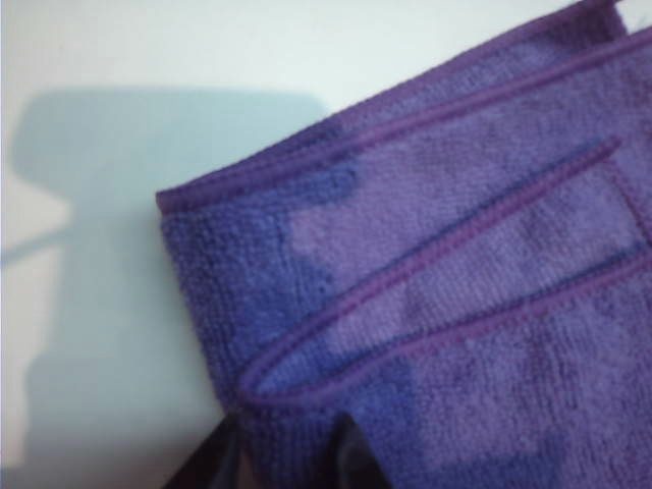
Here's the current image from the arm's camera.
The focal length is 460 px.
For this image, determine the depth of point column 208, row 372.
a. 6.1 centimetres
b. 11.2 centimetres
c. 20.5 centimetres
b. 11.2 centimetres
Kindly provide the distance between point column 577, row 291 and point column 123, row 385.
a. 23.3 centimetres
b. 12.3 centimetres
b. 12.3 centimetres
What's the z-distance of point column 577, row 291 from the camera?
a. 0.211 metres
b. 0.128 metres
b. 0.128 metres
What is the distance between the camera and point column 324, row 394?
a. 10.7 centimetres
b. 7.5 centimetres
a. 10.7 centimetres
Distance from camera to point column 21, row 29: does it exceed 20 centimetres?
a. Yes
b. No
b. No
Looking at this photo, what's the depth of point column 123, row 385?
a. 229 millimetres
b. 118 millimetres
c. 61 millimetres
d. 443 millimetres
b. 118 millimetres
